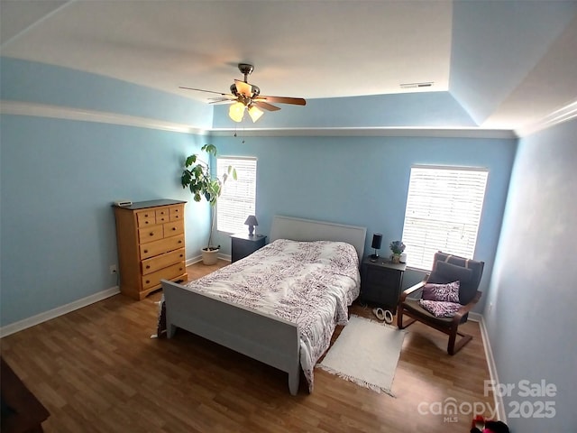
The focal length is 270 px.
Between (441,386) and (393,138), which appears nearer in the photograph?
(441,386)

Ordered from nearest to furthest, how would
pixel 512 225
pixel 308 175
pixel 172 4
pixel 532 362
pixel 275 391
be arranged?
1. pixel 172 4
2. pixel 532 362
3. pixel 275 391
4. pixel 512 225
5. pixel 308 175

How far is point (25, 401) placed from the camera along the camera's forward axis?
116cm

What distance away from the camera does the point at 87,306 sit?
3.49 meters

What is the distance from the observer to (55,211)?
3123 mm

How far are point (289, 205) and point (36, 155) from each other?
10.7 ft

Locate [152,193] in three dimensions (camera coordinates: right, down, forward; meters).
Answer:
(-2.14, -0.36, 4.21)

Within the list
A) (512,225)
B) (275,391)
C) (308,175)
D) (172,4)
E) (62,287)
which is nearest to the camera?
(172,4)

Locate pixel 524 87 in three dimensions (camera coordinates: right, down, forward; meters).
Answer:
(1.31, -0.72, 1.49)

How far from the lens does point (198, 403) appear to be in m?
2.17

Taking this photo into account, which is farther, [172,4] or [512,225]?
[512,225]

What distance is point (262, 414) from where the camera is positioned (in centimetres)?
210

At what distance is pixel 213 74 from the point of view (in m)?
2.64

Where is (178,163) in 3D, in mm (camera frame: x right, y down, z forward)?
(-1882, -906, 4578)

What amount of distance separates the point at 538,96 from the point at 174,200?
14.3 feet

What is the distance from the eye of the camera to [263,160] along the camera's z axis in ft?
15.4

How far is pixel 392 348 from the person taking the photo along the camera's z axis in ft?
9.53

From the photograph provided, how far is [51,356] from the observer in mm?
2602

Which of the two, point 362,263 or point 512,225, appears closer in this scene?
point 512,225

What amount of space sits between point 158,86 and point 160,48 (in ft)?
4.26

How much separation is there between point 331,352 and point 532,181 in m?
2.49

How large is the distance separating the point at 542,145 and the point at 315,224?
276 centimetres

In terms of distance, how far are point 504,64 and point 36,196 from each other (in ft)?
13.8
